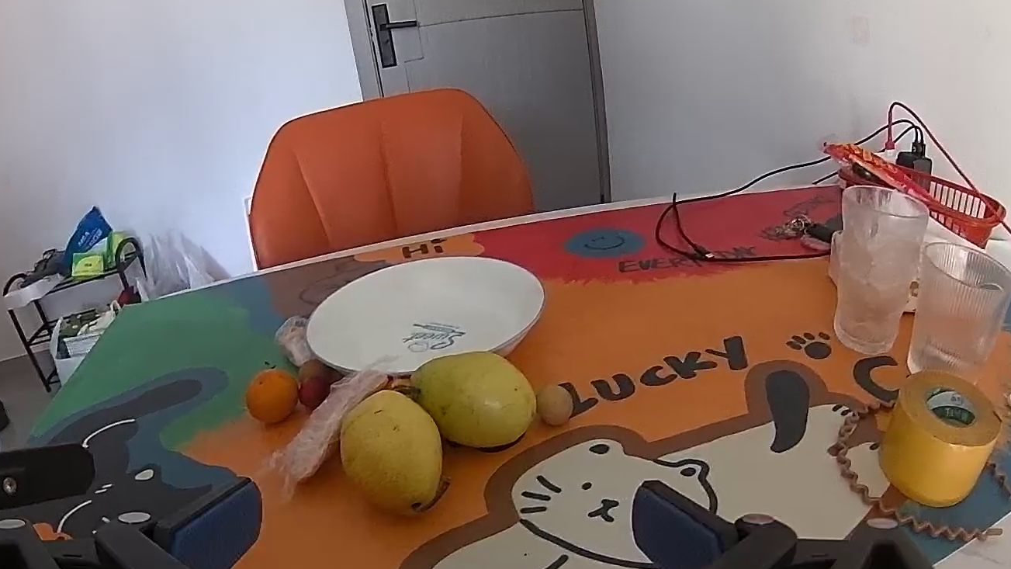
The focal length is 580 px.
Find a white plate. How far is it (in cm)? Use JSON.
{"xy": [399, 317], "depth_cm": 54.3}
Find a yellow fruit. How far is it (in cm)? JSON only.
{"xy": [476, 397], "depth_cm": 35.3}
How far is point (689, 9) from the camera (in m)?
1.215
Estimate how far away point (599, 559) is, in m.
0.290
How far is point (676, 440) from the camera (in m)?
0.359
